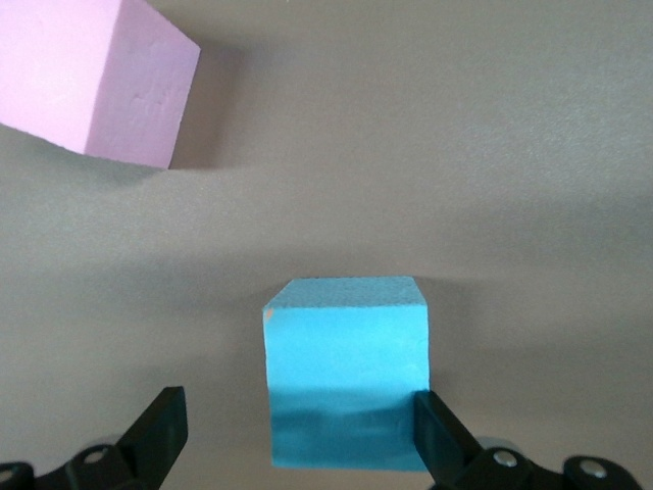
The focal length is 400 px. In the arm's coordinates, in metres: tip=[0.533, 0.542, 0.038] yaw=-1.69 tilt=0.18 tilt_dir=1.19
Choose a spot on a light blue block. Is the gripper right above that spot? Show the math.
Light blue block: pixel (345, 371)
Where the gripper would land: (303, 390)
Gap right in the image ~ 0.021 m
Gap up in the image ~ 0.017 m
Image right, in the arm's axes = (cos(yaw), sin(yaw)) = (cos(-1.69), sin(-1.69)) = (-0.119, -0.993)
Image up, in the arm's axes = (-sin(yaw), cos(yaw)) = (0.993, -0.119)
Move = gap right * image right + gap up * image up = 0.021 * (-0.119, -0.993) + 0.017 * (0.993, -0.119) = (0.014, -0.023) m
Goal = tip + move = (0.533, 0.542) + (0.014, -0.023) = (0.547, 0.519) m
Length of the move = sqrt(0.014**2 + (-0.023)**2) = 0.027 m
Lined up (within 0.02 m)? 0.027 >= 0.02, so no
